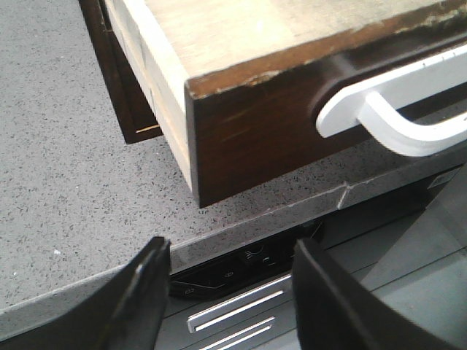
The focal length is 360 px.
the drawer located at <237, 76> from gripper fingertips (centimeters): 6.2
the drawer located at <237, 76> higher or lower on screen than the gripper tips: higher
